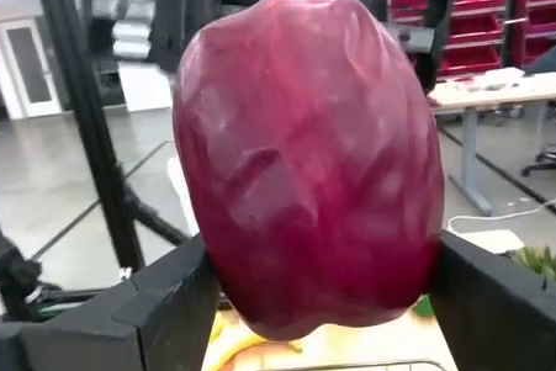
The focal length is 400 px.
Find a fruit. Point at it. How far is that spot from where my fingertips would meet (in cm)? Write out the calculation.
Where the fingertips would meet: pixel (318, 243), depth: about 10.9 cm
Fruit: pixel (307, 131), depth: about 8.1 cm
Ahead = object depth - fingertip depth = 8.1 - 10.9 = -2.8 cm
Right of the fingertips: about -0.5 cm
Down from the fingertips: about -2.7 cm
Distance = sqrt(ahead^2 + right^2 + down^2) = sqrt((-2.8)^2 + (-0.5)^2 + (-2.7)^2) = 3.9 cm
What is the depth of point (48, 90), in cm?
520.5
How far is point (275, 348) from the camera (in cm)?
62.2
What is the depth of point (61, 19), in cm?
55.1
